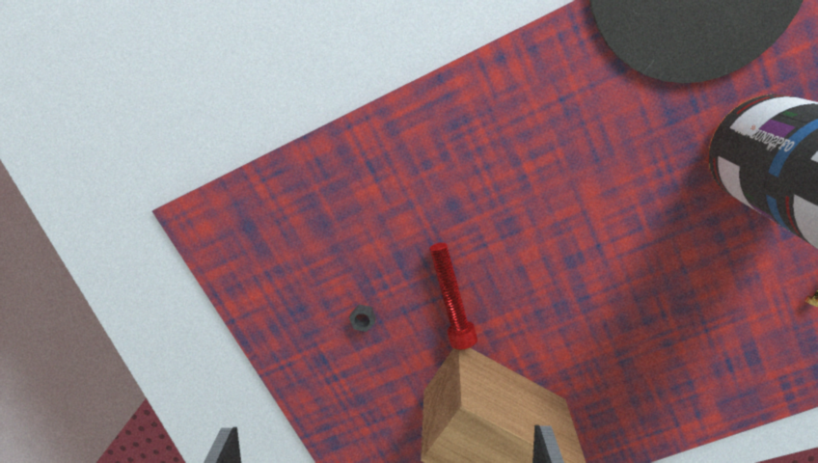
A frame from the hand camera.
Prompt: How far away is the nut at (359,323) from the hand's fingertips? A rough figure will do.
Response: 164 millimetres

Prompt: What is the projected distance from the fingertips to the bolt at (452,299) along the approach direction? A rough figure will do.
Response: 147 millimetres

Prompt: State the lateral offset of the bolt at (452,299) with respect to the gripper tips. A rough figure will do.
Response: Right by 29 millimetres

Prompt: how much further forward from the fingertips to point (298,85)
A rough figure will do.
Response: 161 millimetres

